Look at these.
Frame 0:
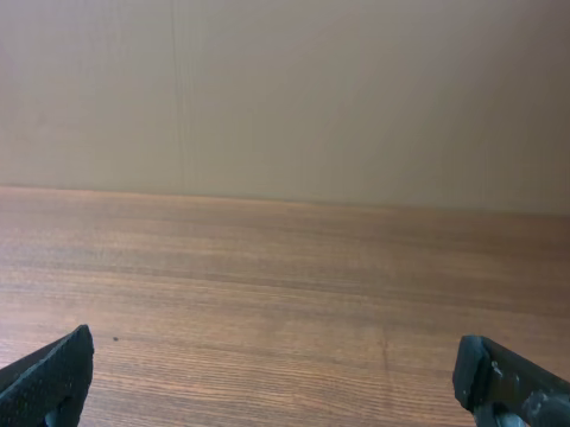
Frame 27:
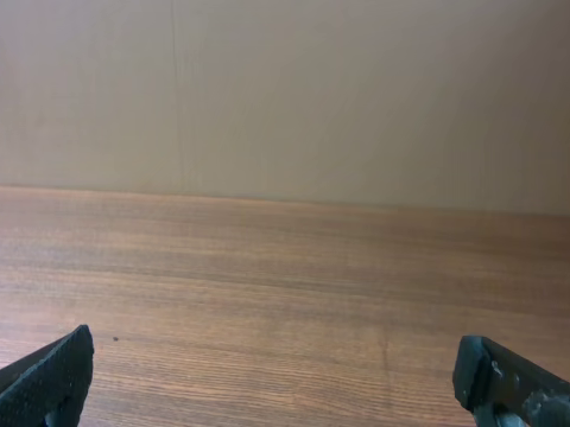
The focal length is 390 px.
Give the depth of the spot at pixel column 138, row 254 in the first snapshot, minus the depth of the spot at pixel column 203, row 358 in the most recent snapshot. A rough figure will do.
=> 15 cm
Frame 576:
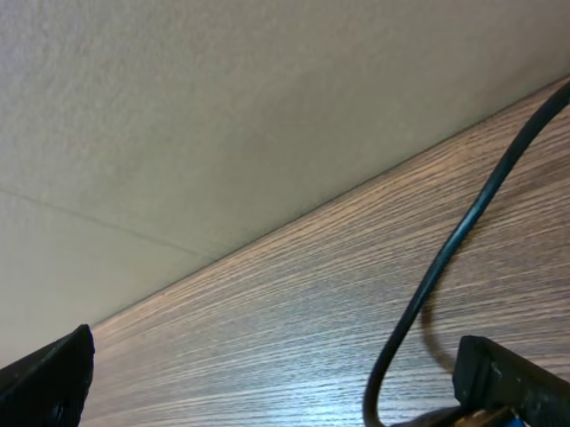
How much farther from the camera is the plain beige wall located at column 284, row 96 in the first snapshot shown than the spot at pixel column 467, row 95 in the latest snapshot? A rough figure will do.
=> 39 cm
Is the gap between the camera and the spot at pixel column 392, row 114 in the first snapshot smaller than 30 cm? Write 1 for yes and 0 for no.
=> 0
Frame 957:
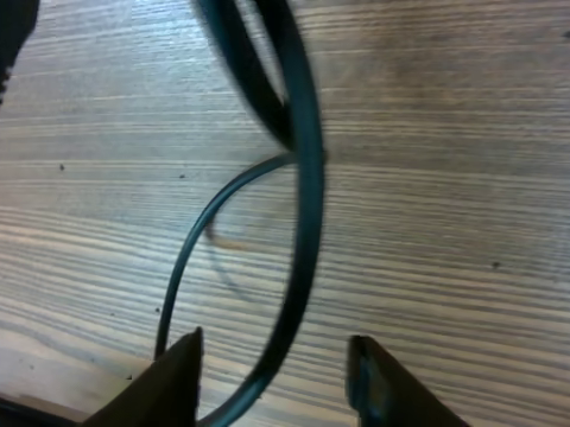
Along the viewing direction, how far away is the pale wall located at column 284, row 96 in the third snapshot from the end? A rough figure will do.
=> 57 cm
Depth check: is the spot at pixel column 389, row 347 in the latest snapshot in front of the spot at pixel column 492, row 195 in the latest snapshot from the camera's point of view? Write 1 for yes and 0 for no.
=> 0
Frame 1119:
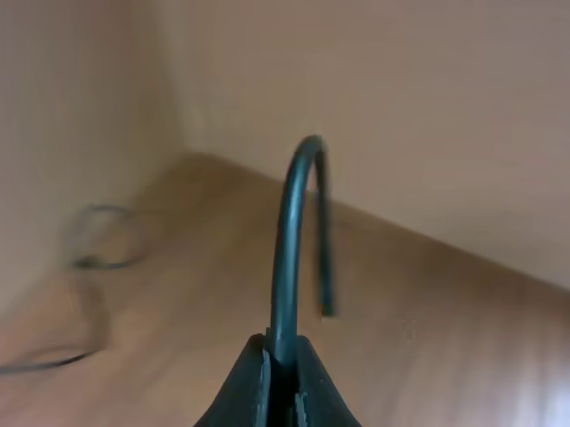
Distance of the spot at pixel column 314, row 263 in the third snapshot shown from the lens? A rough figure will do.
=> 24 cm
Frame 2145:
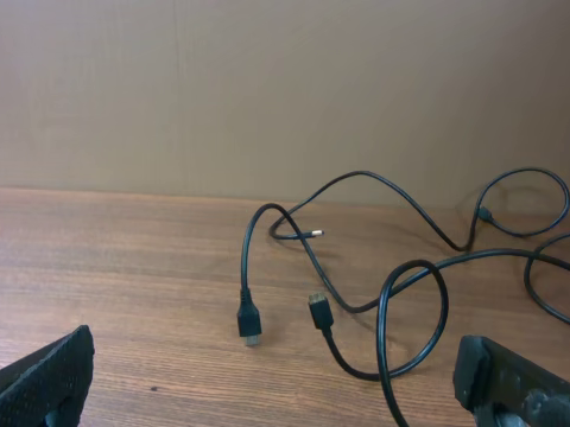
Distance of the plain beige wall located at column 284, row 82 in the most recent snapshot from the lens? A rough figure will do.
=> 56 cm
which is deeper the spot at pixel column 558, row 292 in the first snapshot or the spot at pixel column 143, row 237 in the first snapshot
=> the spot at pixel column 143, row 237 in the first snapshot
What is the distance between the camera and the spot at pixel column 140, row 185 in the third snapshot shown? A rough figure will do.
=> 22 cm
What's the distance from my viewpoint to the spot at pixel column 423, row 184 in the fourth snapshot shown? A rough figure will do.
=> 17 cm
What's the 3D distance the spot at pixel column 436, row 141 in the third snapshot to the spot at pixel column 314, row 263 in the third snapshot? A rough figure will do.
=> 10 cm
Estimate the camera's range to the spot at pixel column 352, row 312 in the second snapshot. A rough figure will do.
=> 39 cm
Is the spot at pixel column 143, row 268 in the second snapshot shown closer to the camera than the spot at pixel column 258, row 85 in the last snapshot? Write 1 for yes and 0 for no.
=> 1
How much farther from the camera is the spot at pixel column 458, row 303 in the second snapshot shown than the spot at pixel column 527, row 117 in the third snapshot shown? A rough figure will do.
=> 23 cm
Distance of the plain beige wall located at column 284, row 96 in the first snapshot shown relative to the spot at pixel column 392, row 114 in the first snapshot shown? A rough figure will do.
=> 16 cm
